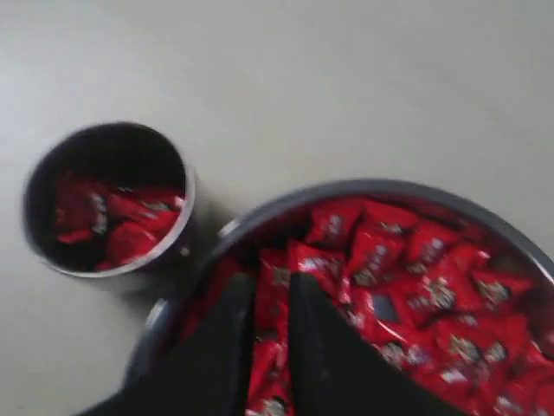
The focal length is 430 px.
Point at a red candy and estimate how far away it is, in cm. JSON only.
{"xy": [333, 217], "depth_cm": 22.3}
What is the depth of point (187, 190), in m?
0.170
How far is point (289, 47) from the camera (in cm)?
28.4
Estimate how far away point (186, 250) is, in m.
0.201
